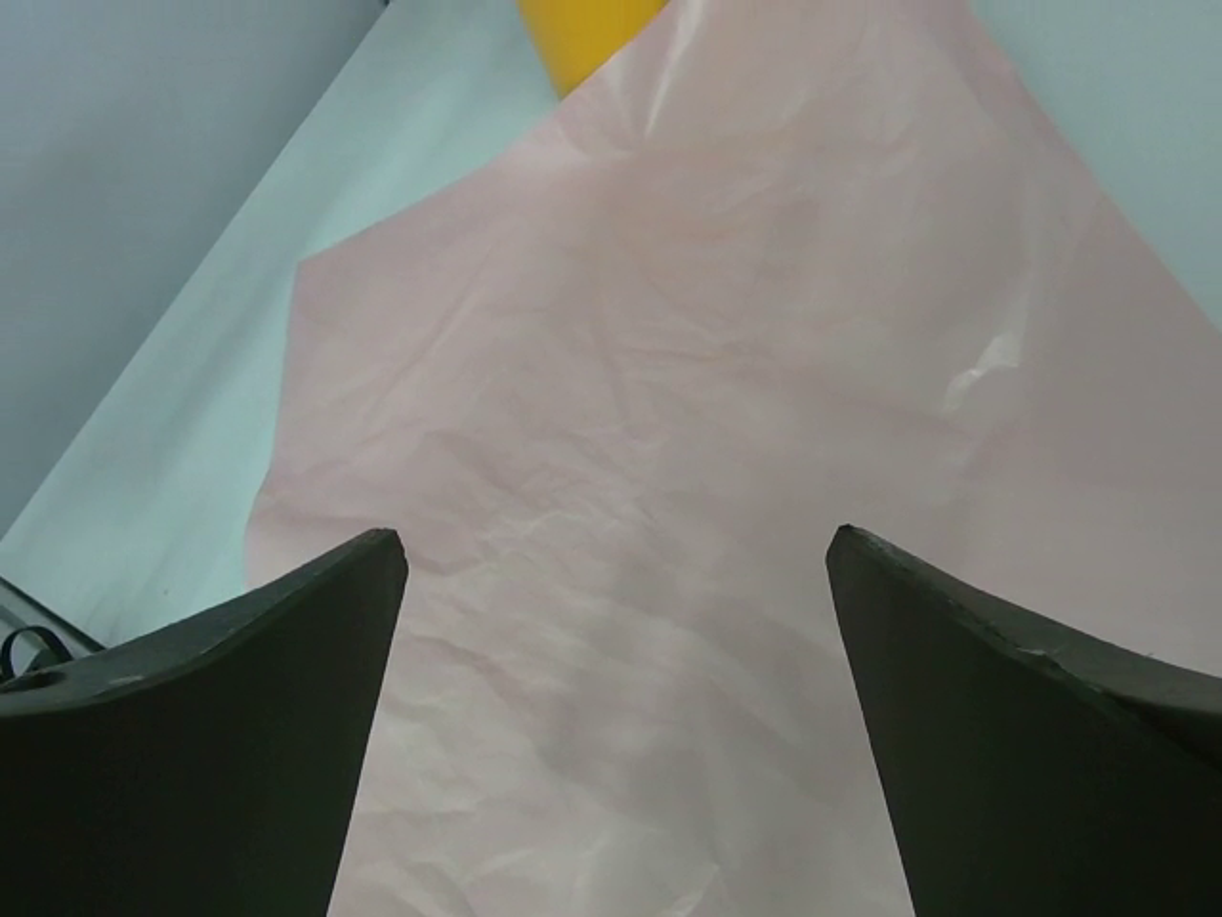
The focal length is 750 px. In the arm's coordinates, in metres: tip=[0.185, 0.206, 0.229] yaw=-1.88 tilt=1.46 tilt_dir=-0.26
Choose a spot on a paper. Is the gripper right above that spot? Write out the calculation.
Paper: at (799, 281)
Going straight down, the gripper lands at: (814, 733)
Gap right in the image ≈ 0.026 m (as if seen from straight overhead; perspective puts the point's pixel left of the landing spot)
Gap up in the image ≈ 0.244 m
Image right, in the arm's axes = (cos(yaw), sin(yaw)) = (cos(-1.88), sin(-1.88)) = (-0.304, -0.953)
Image up, in the arm's axes = (-sin(yaw), cos(yaw)) = (0.953, -0.304)
Move = gap right × image right + gap up × image up = 0.026 × (-0.304, -0.953) + 0.244 × (0.953, -0.304) = (0.225, -0.099) m
Target = tip + move = (0.185, 0.206) + (0.225, -0.099) = (0.410, 0.107) m
Length of the move = √(0.225² + (-0.099)²) = 0.246 m
Lined up (within 0.02 m)? 0.246 ≥ 0.02, so no
